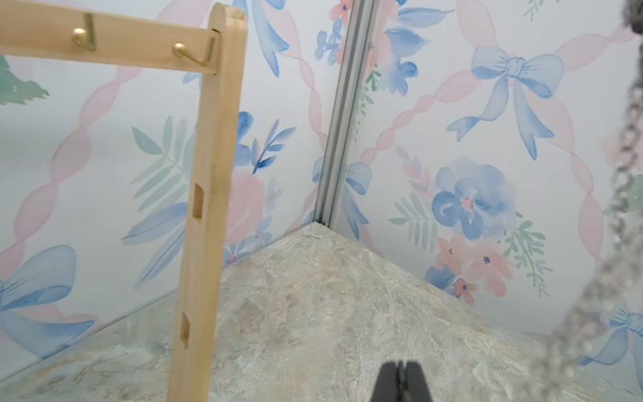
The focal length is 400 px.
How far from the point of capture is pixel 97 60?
0.198m

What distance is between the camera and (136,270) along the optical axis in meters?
0.556

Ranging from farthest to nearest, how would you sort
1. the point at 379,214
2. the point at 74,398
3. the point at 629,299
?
the point at 379,214
the point at 629,299
the point at 74,398

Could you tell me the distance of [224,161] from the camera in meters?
0.246

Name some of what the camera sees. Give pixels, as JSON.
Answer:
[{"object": "silver necklace", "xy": [622, 221]}]

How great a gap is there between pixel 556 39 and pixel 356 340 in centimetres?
49.0

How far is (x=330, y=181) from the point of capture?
2.621 ft

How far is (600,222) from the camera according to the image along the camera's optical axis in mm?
535

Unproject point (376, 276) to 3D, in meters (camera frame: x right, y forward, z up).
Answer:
(0.095, 0.669, -0.116)

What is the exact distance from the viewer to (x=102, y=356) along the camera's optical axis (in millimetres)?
493

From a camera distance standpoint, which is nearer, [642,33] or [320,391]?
[642,33]

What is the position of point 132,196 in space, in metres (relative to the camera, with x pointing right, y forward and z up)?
(-0.209, 0.510, 0.009)

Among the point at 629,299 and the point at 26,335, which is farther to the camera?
the point at 629,299

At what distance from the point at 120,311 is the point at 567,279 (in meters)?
0.629

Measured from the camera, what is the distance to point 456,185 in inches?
26.14

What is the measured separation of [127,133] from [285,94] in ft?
0.777

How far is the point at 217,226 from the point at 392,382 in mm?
190

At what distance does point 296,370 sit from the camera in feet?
1.648
